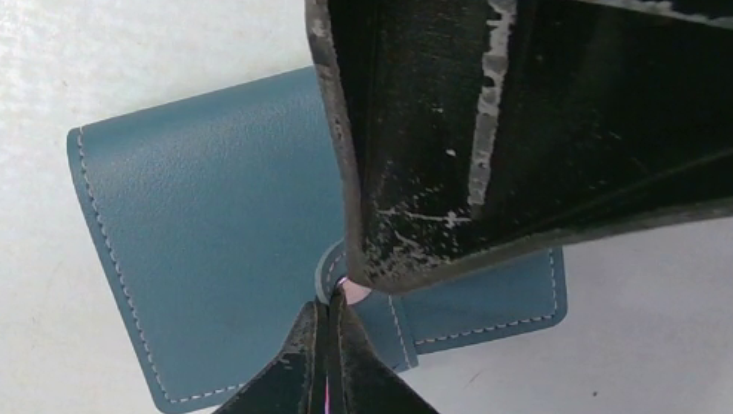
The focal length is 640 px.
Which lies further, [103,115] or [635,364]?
[635,364]

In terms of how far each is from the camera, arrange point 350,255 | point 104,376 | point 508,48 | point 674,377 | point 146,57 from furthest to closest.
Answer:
point 674,377, point 104,376, point 146,57, point 350,255, point 508,48

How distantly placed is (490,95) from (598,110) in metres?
0.014

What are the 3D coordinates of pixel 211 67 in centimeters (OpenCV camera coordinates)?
(-3.7, -3.3, 15.0)

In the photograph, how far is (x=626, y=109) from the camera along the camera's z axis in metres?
0.084

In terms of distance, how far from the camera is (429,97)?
0.094 m

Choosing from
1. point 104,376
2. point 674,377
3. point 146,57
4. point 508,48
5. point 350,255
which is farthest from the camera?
point 674,377

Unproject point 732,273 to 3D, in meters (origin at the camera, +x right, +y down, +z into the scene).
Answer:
(0.103, 0.019, 0.184)

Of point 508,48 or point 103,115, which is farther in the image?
point 103,115

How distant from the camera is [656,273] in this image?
182 mm

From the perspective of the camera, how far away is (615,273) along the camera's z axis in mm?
180

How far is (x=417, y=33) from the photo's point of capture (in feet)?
0.290

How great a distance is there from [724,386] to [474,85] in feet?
0.525

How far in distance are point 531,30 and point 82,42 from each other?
108mm

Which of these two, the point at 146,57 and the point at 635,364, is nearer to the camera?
the point at 146,57

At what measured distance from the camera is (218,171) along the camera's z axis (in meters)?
0.136

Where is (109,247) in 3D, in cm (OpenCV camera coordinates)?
(-5.7, 0.9, 13.7)

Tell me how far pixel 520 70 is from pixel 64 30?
0.356 feet

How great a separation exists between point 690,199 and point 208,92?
0.353 feet

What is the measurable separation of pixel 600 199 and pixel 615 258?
0.093m

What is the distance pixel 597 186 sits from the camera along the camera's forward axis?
0.093 m

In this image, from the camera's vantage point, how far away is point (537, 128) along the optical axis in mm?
91

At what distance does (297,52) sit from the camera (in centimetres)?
15.2
